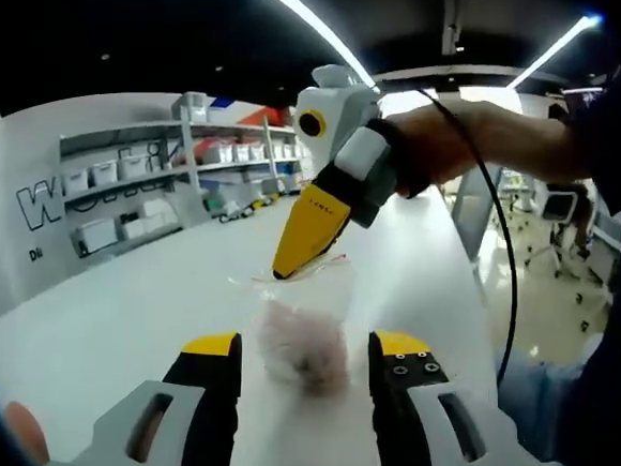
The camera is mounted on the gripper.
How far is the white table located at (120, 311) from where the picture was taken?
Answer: approx. 27.9cm
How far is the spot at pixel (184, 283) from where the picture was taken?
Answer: approx. 38.0cm
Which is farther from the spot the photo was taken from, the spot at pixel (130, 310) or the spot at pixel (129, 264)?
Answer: the spot at pixel (129, 264)
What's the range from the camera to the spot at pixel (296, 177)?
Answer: approx. 413.1cm
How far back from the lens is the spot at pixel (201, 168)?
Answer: approx. 229.1cm
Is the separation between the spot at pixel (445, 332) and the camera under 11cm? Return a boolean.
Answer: false
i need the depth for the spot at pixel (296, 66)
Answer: approx. 311.3cm
